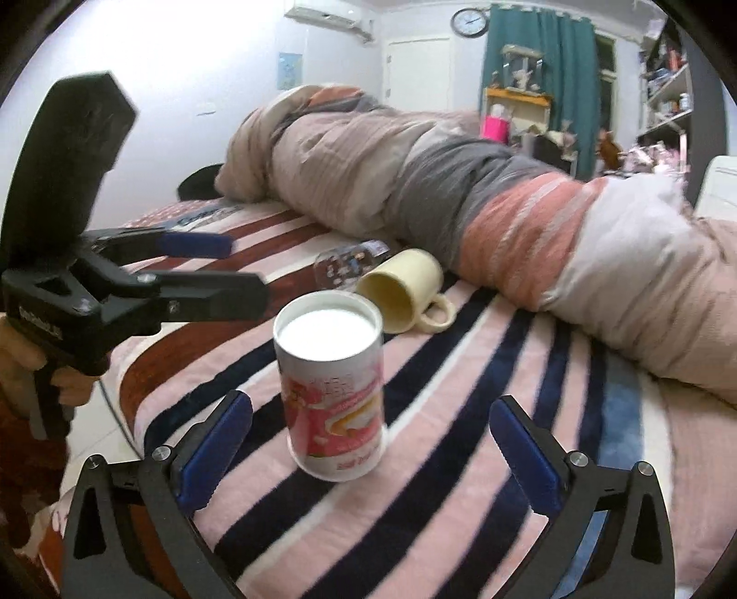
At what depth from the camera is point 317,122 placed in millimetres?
489

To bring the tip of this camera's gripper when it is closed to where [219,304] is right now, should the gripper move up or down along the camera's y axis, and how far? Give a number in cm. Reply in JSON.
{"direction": "up", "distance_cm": 4.0}

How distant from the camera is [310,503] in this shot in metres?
0.17

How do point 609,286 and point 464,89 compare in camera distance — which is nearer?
point 609,286

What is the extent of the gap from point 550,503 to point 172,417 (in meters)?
0.29

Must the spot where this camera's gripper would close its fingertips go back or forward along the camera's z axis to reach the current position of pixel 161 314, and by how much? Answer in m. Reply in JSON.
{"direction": "back", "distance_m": 0.053}

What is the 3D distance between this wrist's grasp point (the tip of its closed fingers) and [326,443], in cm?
5.8

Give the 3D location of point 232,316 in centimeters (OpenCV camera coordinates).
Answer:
(-5.1, 0.1, 9.8)

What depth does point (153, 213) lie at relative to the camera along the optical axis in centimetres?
74.2

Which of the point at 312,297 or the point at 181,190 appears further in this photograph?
the point at 181,190

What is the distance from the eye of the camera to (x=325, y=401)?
0.14 metres

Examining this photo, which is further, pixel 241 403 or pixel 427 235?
pixel 427 235

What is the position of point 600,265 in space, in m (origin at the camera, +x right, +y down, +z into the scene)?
(0.258, -0.054, 0.234)

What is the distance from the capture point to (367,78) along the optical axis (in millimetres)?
2463

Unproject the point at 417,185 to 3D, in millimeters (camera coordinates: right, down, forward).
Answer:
(73, -191, 389)

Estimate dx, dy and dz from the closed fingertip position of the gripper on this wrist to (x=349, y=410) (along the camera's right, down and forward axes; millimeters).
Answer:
(-11, 16, 17)

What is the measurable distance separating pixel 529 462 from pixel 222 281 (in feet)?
0.40

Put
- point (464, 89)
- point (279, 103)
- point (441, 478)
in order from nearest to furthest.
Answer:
1. point (441, 478)
2. point (279, 103)
3. point (464, 89)

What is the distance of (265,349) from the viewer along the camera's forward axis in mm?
297

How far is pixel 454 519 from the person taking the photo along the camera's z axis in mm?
159

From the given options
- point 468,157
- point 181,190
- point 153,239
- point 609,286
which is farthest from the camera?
point 181,190

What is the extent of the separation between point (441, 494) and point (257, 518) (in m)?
0.14

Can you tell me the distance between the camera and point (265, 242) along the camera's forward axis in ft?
1.73

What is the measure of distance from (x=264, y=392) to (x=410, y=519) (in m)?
0.17

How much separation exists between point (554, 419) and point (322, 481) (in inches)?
8.87

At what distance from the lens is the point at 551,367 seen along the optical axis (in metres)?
0.28

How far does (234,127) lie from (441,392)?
2.51 m
